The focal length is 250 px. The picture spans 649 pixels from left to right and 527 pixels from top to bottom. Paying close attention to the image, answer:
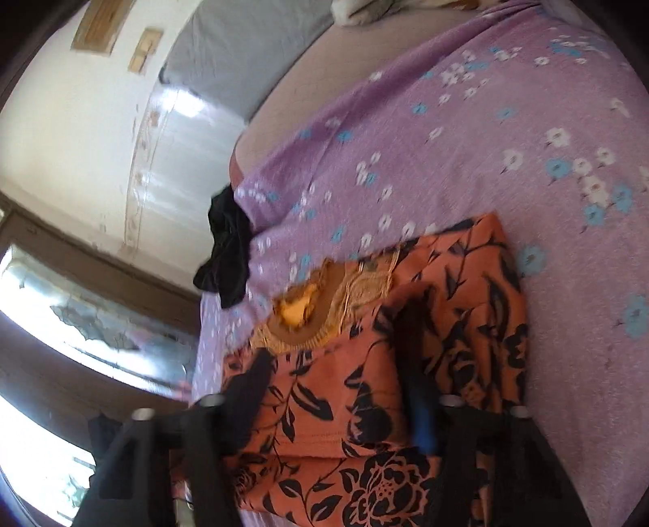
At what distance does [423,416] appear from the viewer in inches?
2.95

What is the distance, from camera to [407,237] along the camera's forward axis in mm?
248

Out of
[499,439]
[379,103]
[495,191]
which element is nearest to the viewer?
[499,439]

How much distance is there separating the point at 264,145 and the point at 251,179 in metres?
0.083

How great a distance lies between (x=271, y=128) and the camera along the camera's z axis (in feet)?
1.419

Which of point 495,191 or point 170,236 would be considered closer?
point 495,191

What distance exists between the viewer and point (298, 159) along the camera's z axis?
45.1 centimetres

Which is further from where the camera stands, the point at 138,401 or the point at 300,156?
the point at 138,401

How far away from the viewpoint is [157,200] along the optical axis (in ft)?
2.732

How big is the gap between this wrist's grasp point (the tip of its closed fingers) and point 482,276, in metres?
0.104

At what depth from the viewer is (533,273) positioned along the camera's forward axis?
0.135 meters

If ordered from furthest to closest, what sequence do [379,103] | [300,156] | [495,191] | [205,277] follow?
[205,277] > [300,156] > [379,103] > [495,191]

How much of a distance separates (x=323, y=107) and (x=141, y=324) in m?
1.227

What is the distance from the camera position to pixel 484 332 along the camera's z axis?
11.7cm

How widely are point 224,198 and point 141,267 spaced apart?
86.2cm

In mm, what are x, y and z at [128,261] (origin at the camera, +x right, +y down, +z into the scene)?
(-1079, -132, 1017)

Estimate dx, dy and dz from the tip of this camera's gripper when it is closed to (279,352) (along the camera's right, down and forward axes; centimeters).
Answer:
(-6.7, 5.3, 19.0)

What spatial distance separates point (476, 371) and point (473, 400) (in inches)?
0.61

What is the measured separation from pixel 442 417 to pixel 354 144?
430 millimetres

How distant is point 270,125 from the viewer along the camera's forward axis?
0.433 meters

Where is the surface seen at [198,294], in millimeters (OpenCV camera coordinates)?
(-730, 46, 1267)

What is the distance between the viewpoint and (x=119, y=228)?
2.984 feet

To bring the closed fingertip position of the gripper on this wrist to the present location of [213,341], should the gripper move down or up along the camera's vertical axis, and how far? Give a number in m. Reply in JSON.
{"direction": "down", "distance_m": 0.132}

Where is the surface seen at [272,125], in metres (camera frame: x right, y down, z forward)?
(-0.118, -0.333, 0.430)

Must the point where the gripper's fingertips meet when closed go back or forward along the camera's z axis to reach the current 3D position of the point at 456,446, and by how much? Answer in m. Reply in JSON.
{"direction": "back", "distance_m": 0.073}

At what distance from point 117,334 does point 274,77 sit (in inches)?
48.75

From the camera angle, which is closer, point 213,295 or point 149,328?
point 213,295
